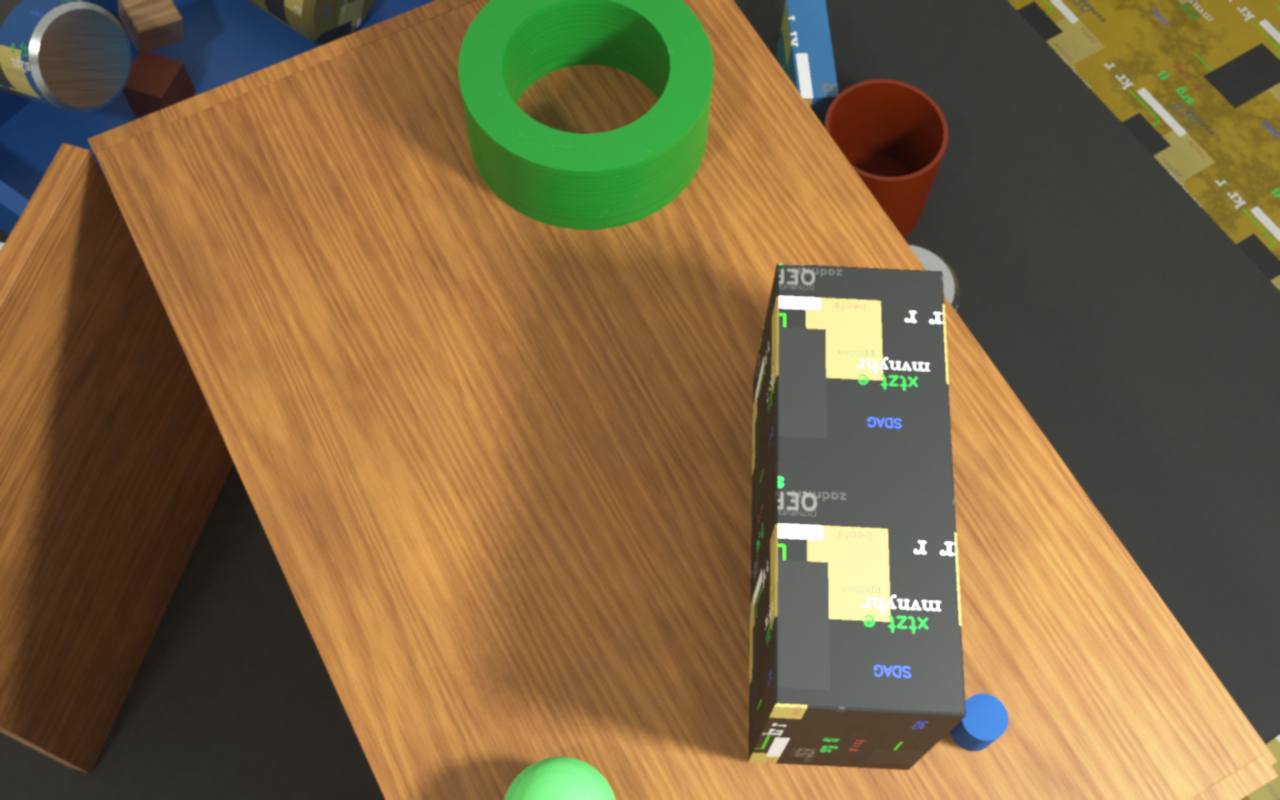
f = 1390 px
Of the can seen at column 63, row 53 and the surface at column 93, row 258, nearest the camera position is the surface at column 93, row 258.
When the cube seen at column 156, row 84 and the surface at column 954, row 663 are compared by camera distance, the farther is the cube seen at column 156, row 84.
The depth of the surface at column 895, row 40 is 110.6 centimetres.
